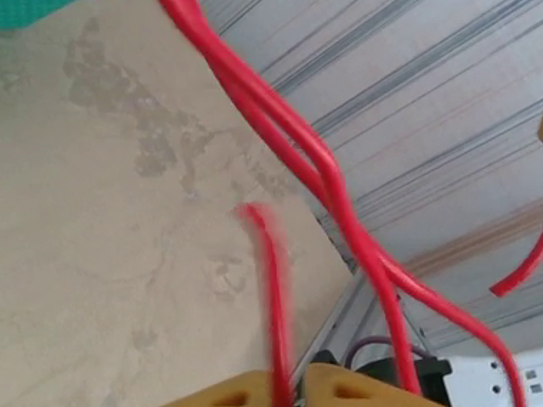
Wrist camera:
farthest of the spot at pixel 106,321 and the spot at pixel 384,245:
The spot at pixel 384,245.
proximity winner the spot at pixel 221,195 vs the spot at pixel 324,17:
The spot at pixel 221,195.
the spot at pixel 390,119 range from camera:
69.1 centimetres.
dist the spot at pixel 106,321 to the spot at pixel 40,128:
16.1 centimetres.
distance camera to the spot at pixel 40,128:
44.2 centimetres.
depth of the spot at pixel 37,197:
41.4 centimetres.
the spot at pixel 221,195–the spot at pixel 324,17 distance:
26.8 centimetres.
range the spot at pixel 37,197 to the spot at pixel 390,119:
43.5 centimetres.
